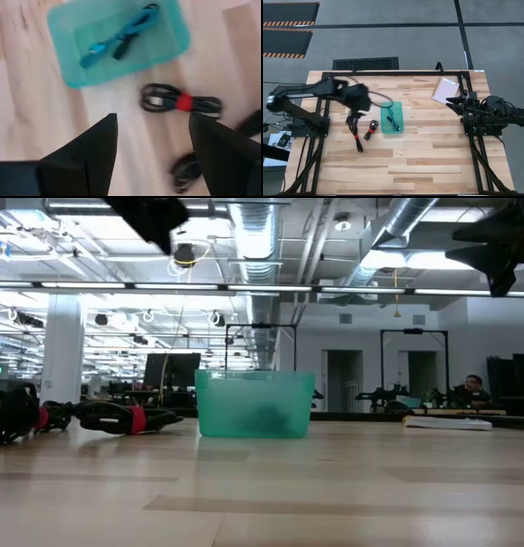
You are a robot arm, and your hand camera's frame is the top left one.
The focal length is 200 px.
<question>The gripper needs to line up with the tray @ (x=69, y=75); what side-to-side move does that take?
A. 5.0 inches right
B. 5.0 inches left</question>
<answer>B. 5.0 inches left</answer>
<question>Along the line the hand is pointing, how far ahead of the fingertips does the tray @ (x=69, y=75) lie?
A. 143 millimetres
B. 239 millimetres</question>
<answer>B. 239 millimetres</answer>
